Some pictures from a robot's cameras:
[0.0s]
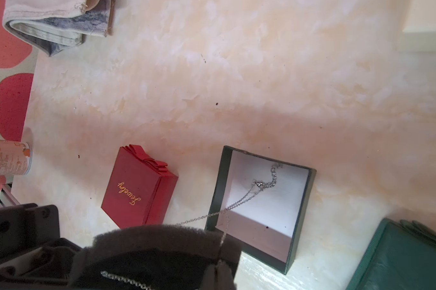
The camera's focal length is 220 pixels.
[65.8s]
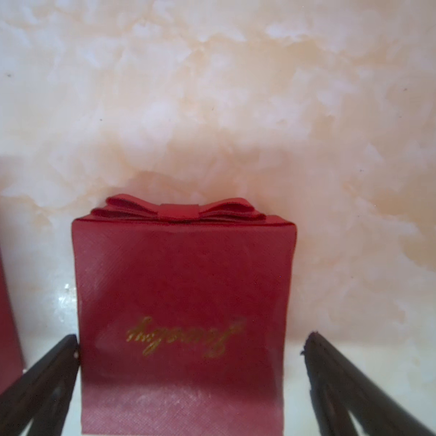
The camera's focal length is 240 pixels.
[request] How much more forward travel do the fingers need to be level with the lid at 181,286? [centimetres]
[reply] 0.7 cm
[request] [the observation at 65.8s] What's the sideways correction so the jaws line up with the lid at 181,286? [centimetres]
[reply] left by 0.4 cm
